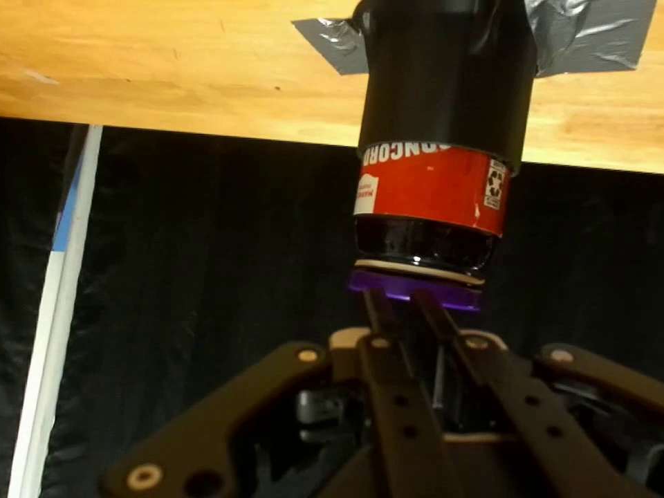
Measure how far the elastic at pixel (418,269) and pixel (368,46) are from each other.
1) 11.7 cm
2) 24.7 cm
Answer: 1
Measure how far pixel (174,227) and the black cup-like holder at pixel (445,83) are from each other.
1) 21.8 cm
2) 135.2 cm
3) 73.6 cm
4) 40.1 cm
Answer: 3
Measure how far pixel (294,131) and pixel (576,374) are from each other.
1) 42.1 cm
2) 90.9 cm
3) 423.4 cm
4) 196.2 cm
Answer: 1
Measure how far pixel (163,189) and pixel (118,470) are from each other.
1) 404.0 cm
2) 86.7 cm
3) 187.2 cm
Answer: 2
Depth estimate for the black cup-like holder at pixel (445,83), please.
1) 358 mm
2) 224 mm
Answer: 2
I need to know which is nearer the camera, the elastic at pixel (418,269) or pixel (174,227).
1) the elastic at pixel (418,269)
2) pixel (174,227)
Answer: 1
